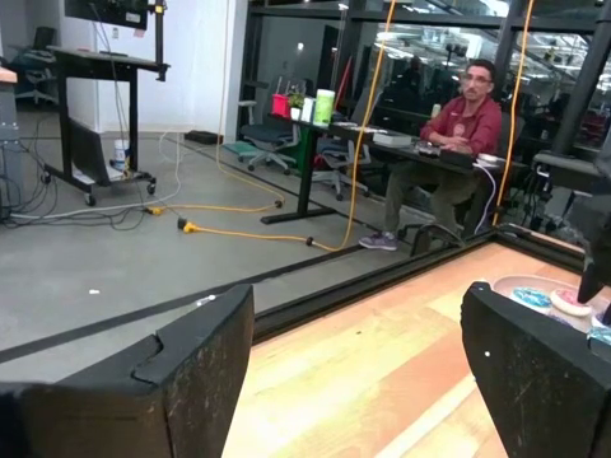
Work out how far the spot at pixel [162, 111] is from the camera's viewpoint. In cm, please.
392.6

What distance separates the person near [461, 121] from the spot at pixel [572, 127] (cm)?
122.1

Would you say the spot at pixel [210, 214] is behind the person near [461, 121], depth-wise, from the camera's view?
Yes.

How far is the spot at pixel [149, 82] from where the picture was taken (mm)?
3771

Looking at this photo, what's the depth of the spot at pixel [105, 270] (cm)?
198.5

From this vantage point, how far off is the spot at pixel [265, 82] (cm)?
422.1

